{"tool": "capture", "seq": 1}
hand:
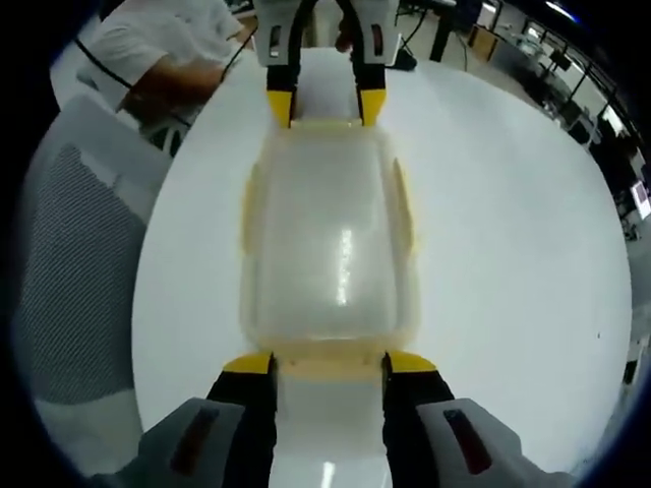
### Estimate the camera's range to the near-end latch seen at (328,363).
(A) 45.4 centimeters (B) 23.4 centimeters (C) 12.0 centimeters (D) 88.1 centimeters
(C) 12.0 centimeters

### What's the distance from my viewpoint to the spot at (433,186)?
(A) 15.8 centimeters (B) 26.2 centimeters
(A) 15.8 centimeters

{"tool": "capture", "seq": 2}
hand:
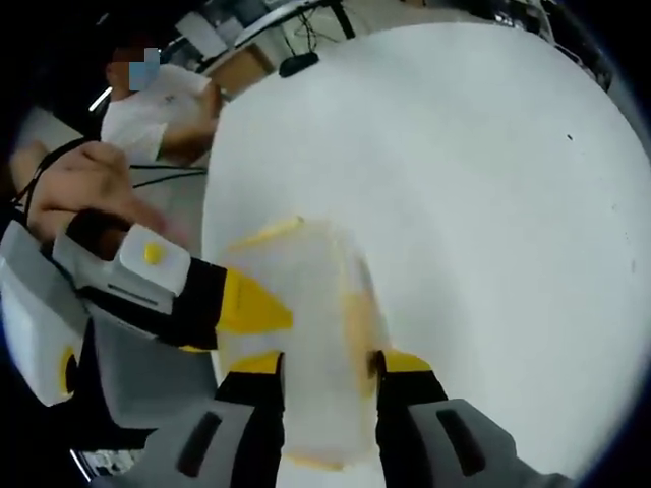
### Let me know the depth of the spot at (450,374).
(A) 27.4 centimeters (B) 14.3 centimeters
(B) 14.3 centimeters

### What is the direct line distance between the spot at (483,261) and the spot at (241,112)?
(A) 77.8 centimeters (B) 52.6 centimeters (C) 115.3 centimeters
(B) 52.6 centimeters

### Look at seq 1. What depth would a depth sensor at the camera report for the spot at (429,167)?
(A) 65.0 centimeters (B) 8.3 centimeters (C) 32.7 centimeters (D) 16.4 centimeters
(D) 16.4 centimeters

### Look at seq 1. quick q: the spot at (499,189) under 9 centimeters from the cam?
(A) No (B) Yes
(A) No

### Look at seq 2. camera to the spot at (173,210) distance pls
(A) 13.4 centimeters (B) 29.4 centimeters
(B) 29.4 centimeters

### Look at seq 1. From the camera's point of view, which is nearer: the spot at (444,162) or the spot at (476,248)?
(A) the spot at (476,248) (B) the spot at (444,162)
(A) the spot at (476,248)

